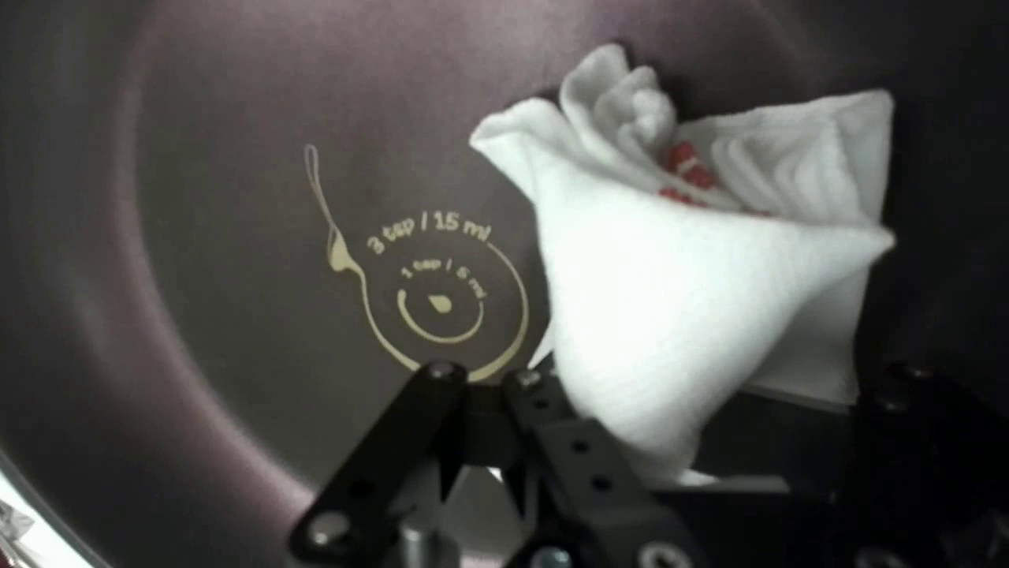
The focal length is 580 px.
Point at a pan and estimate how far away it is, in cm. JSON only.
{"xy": [236, 131], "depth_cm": 18.1}
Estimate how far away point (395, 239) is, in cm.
18.2
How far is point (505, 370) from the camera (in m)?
0.190
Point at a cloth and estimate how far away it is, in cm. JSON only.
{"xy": [705, 223], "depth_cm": 11.0}
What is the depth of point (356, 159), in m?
0.174
